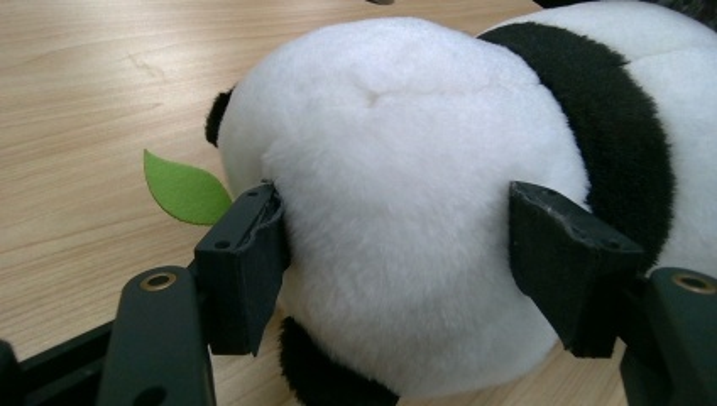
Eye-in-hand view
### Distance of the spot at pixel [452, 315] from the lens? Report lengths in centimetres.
8.9 centimeters.

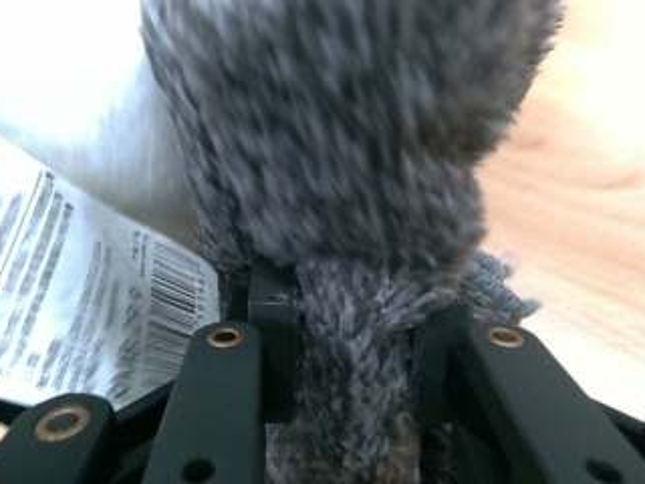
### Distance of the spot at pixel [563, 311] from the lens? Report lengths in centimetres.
14.5 centimeters.

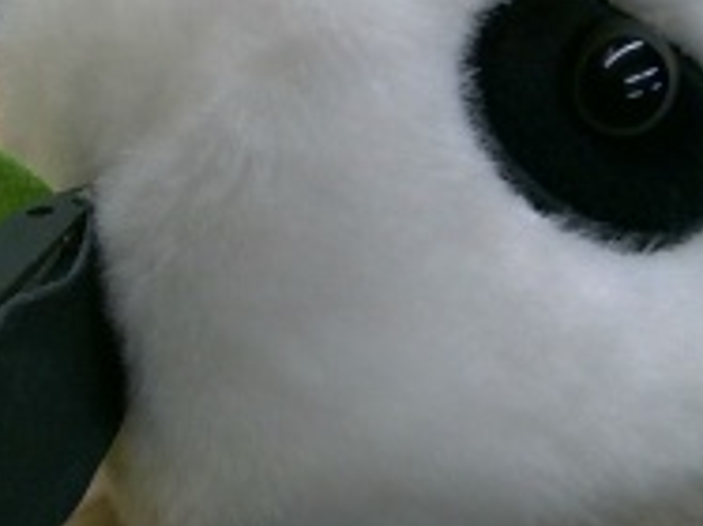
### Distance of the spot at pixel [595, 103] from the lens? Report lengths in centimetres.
6.9 centimeters.

